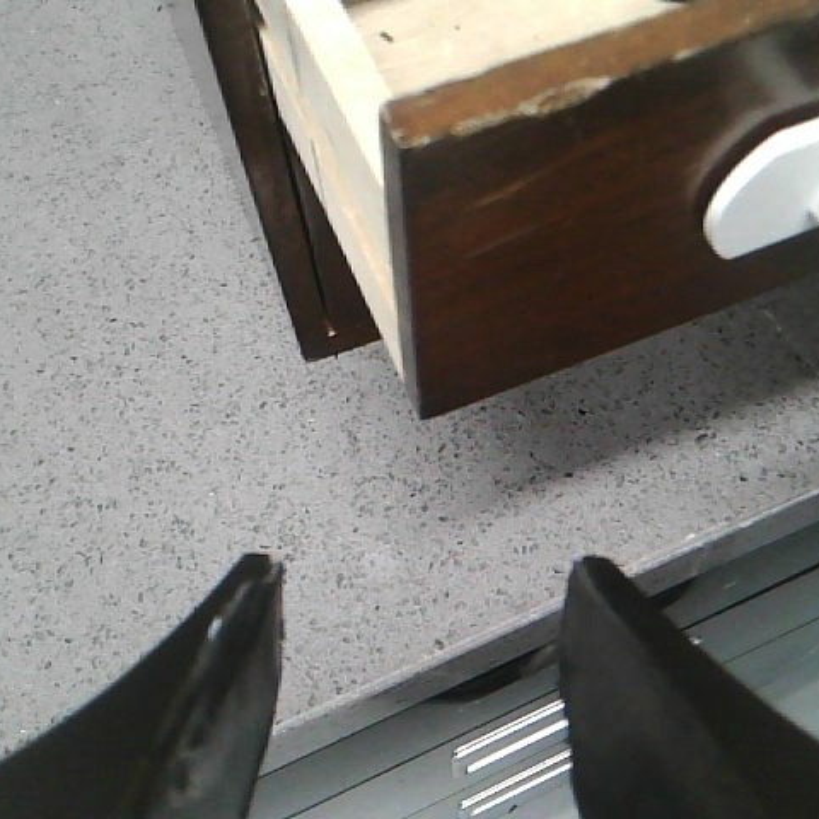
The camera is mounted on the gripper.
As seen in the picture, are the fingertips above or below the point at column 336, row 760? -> above
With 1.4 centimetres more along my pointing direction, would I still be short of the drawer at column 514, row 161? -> yes
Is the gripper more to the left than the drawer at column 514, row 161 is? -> yes
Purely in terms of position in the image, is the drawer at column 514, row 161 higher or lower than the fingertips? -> higher
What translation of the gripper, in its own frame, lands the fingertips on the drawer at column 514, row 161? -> right 1.4 centimetres / up 5.8 centimetres / forward 2.5 centimetres
